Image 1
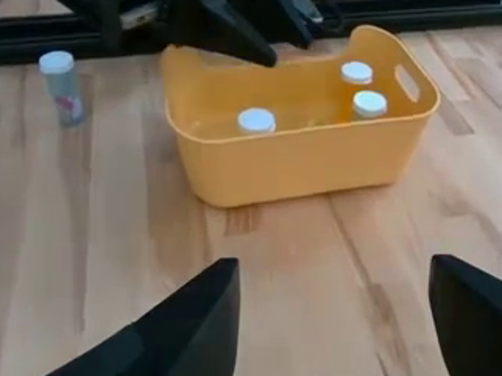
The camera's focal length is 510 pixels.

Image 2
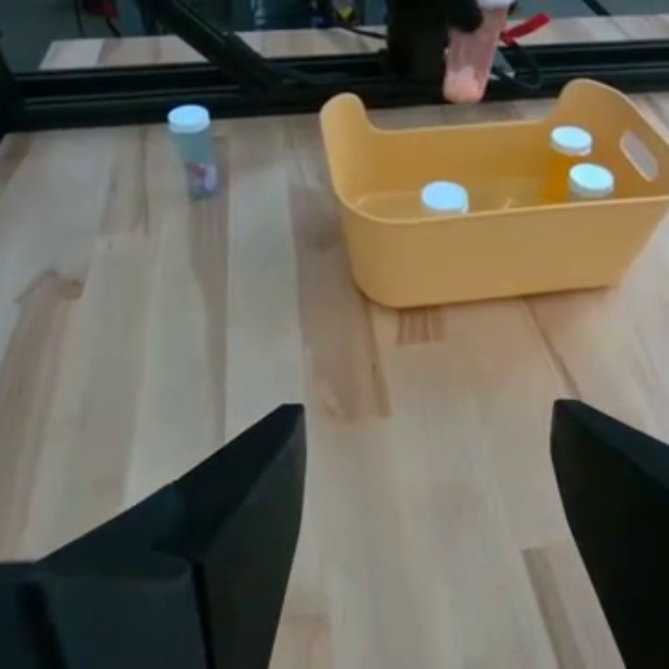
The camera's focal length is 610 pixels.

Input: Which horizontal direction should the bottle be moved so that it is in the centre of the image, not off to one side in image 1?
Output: Right.
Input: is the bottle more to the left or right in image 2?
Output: Right.
